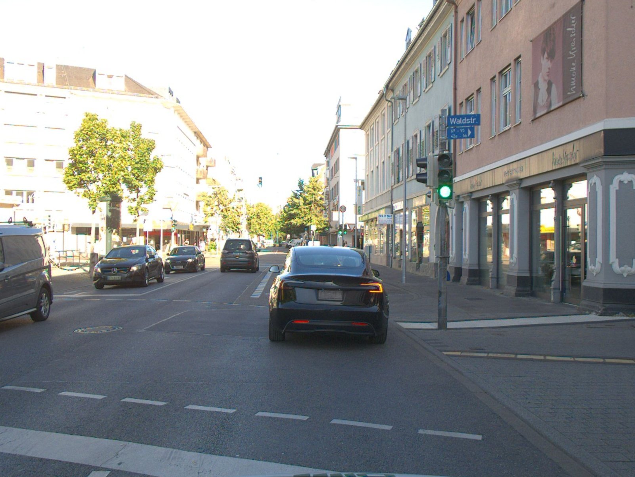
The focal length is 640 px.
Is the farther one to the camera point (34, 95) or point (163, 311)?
point (34, 95)

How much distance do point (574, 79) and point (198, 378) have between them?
12.0 metres

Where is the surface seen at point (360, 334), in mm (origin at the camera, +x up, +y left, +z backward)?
(-1257, -599, -8841)

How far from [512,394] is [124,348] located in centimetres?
551

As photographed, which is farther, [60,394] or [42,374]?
[42,374]

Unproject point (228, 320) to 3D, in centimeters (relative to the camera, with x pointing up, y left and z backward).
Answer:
(-153, 176, -1261)

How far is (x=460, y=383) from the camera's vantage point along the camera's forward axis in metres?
7.11

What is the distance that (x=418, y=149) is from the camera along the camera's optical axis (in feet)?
108

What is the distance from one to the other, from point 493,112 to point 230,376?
54.5 feet

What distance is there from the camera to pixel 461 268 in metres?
25.4

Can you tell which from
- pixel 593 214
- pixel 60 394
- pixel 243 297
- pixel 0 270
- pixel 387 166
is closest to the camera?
pixel 60 394

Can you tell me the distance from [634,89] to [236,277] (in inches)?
746

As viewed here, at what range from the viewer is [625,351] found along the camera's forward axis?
9.22 metres

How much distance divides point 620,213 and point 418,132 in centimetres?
2011

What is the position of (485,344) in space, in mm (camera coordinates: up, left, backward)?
(-1571, -2610, -10002)

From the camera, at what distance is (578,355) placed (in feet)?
29.1

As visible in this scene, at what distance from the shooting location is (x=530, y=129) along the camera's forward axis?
1799 centimetres

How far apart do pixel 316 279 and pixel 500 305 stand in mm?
8175

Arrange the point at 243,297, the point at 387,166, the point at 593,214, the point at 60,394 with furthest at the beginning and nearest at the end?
the point at 387,166, the point at 243,297, the point at 593,214, the point at 60,394

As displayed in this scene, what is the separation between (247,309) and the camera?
15.2 m

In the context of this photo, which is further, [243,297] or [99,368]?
[243,297]

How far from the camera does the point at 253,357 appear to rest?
8.84 m

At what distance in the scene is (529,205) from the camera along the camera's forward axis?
61.3 feet
